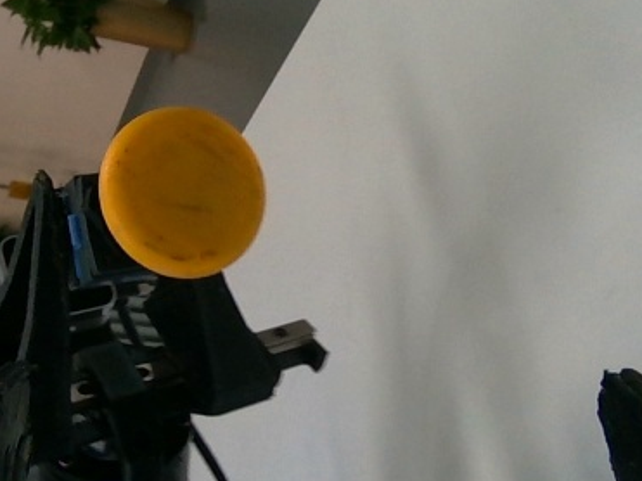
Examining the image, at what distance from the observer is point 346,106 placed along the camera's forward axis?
53.7cm

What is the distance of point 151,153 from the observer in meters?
0.163

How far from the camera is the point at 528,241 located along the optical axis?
1.166 ft

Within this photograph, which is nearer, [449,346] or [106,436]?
[106,436]

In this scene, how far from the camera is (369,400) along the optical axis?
45.8cm

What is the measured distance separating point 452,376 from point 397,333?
0.059 metres

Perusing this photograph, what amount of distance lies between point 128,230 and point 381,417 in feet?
1.043

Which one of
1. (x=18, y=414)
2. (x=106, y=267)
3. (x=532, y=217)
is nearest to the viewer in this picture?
(x=18, y=414)

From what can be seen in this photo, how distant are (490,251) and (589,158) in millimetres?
73

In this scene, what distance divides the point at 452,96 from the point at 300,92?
0.737ft

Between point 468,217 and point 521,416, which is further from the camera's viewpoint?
point 468,217

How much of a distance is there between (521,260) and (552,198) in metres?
0.035

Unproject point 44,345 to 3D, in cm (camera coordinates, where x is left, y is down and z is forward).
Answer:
(8.3, 3.2, 20.0)

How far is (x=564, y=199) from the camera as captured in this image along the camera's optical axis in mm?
338

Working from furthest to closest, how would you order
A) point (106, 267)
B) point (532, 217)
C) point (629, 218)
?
point (532, 217), point (629, 218), point (106, 267)

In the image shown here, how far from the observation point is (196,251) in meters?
0.164

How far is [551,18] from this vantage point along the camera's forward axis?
36.1 centimetres

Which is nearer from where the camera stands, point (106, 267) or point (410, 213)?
point (106, 267)

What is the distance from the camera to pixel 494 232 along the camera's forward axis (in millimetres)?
377

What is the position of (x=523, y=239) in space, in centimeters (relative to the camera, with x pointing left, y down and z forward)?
(-10.1, -0.1, 35.8)

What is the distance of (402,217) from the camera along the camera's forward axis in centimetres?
45.4

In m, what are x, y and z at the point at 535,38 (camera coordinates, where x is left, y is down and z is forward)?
(-0.111, -0.105, 0.369)

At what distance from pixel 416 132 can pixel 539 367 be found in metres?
0.178
